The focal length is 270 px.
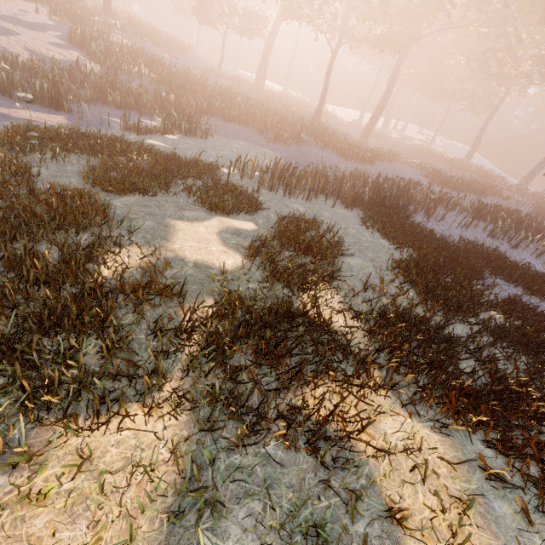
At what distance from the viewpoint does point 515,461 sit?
12.7ft

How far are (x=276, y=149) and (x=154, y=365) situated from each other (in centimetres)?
2118

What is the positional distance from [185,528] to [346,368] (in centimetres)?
302

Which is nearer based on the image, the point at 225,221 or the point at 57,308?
the point at 57,308

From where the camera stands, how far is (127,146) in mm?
11391

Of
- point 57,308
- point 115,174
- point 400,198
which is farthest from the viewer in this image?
point 400,198

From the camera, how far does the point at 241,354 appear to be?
4.37 meters

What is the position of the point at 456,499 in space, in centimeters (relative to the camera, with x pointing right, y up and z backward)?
(229, -282, -338)

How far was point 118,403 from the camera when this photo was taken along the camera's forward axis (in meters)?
3.06

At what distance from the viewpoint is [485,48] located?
38406 millimetres

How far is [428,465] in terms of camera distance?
3648 millimetres

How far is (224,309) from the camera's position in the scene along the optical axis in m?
4.79

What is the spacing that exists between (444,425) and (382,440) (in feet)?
4.08

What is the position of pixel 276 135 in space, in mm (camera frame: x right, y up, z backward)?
(313, 11175, -22281)

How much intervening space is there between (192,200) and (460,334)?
8.31 m

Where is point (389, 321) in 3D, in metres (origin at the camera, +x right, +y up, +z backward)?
(2.42, -1.01, -5.64)

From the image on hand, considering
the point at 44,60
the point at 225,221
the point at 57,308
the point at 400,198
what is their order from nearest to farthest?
1. the point at 57,308
2. the point at 225,221
3. the point at 400,198
4. the point at 44,60

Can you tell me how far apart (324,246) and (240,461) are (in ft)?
18.9

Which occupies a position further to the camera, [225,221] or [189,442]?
[225,221]

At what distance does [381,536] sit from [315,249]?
567 cm

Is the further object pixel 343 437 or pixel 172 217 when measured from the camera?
pixel 172 217

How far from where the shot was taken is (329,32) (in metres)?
34.9

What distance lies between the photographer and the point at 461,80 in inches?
1811
